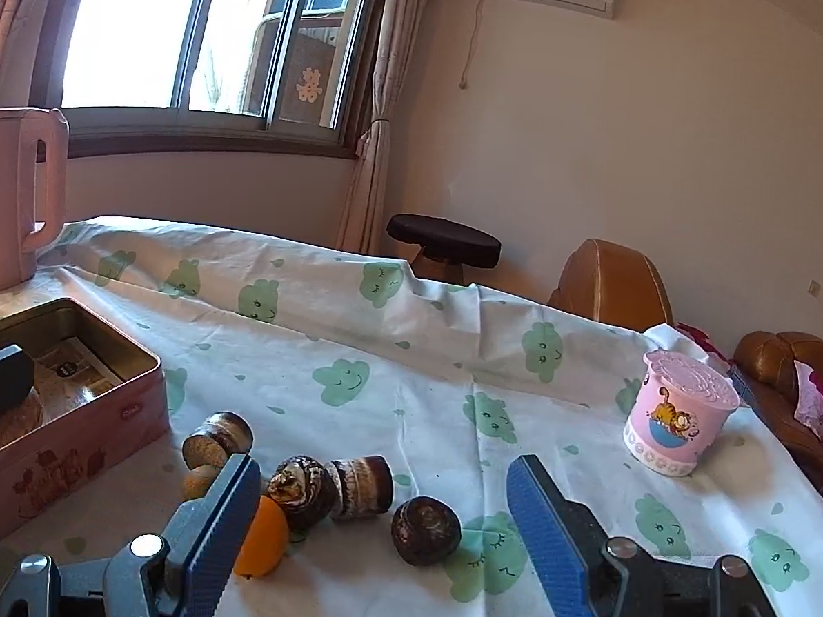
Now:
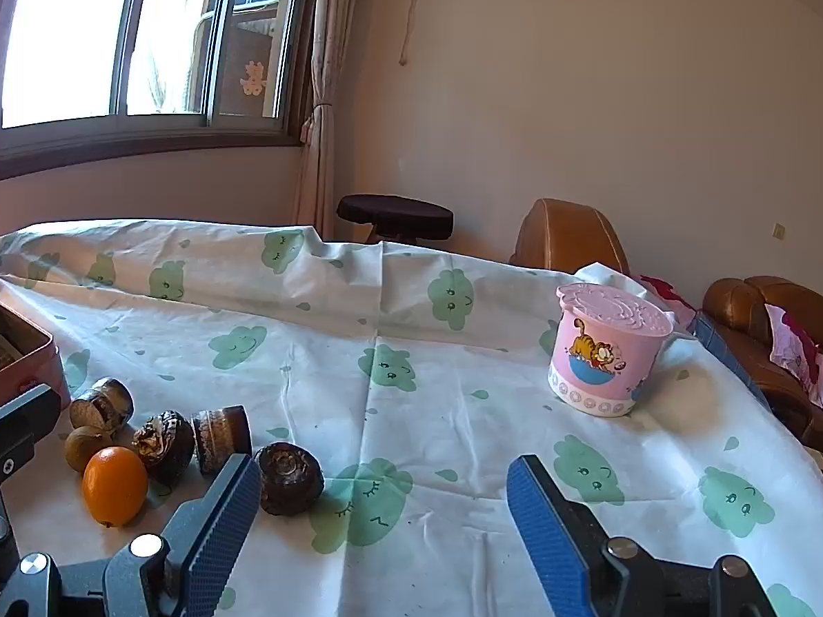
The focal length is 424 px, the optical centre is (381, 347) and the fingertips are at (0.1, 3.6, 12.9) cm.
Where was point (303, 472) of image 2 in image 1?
[448, 527]
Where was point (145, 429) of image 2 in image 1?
[284, 477]
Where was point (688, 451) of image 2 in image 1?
[740, 512]
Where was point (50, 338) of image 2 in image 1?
[154, 359]
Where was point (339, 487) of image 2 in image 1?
[470, 539]
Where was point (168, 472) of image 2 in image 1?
[306, 521]
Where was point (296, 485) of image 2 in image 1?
[442, 538]
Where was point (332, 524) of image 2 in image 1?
[467, 574]
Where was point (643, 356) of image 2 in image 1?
[713, 425]
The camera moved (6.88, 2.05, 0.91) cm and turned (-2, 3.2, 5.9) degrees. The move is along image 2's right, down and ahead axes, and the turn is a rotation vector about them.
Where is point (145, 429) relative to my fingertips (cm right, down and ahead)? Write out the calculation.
Match in image 1: (284, 477)
Lens distortion: too large to triangulate
Depth by eye: about 19.3 cm
Right of the camera: about -12.3 cm
Down from the camera: about 4.3 cm
From the fingertips = (right, down, depth) - fingertips = (-12.3, 4.3, 19.3) - (0.1, 3.6, 12.9) = (-12.4, 0.7, 6.4) cm
Between the fingers? no
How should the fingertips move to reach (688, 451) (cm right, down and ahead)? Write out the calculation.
Match in image 1: (740, 512)
Lens distortion: too large to triangulate
Depth by eye: about 25.0 cm
Right of the camera: about 23.0 cm
Down from the camera: about 7.7 cm
From the fingertips = (right, down, depth) - fingertips = (23.0, 7.7, 25.0) - (0.1, 3.6, 12.9) = (22.9, 4.1, 12.1) cm
Between the fingers? no
